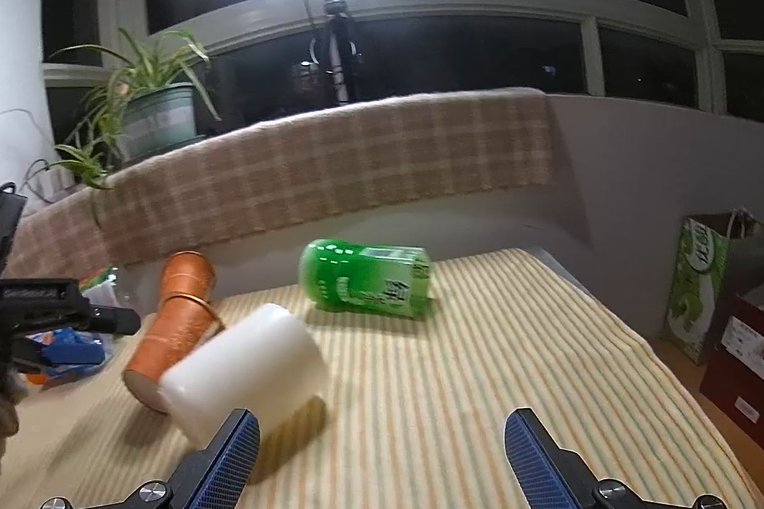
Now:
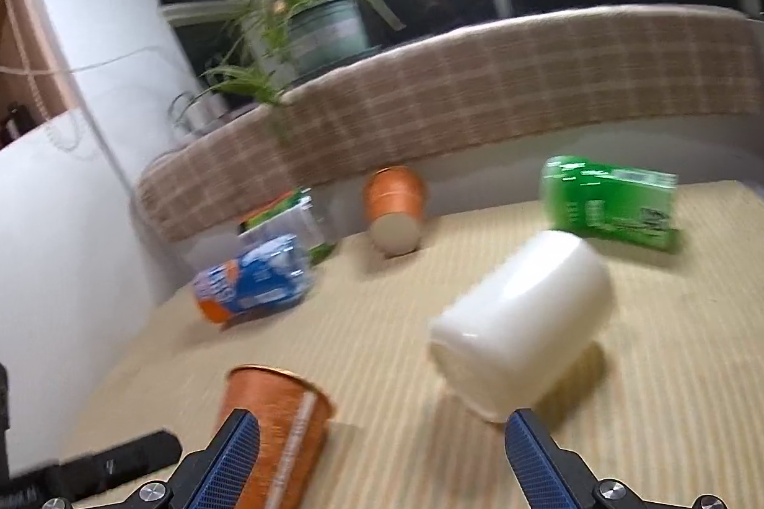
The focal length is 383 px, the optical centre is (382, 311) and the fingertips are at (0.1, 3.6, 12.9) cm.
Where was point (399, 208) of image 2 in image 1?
[182, 289]
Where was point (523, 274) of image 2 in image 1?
[231, 339]
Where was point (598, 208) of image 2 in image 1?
[345, 284]
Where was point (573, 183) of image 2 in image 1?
[324, 263]
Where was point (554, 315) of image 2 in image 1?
[250, 372]
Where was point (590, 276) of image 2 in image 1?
[290, 339]
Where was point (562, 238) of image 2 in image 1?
[273, 309]
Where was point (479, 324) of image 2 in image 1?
[187, 380]
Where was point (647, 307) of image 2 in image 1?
[380, 369]
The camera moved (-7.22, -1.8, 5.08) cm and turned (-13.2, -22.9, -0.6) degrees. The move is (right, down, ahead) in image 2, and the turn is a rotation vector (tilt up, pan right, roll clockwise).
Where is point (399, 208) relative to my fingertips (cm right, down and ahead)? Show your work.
Match in image 1: (182, 289)
Lens distortion: too large to triangulate
Depth: about 35.5 cm
Right of the camera: about 1.6 cm
Down from the camera: about -9.9 cm
From the fingertips = (right, down, depth) - fingertips = (1.6, -9.9, 35.5) - (0.1, 3.6, 12.9) = (1.5, -13.5, 22.6) cm
Would the fingertips close on that exact spot? no
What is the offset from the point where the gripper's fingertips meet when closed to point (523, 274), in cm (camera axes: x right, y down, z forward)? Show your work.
Match in image 1: (231, 339)
Lens distortion: too large to triangulate
Depth: about 18.8 cm
Right of the camera: about 7.3 cm
Down from the camera: about -2.0 cm
From the fingertips = (right, down, depth) - fingertips = (7.3, -2.0, 18.8) - (0.1, 3.6, 12.9) = (7.2, -5.6, 5.9) cm
Would the fingertips close on that exact spot? no
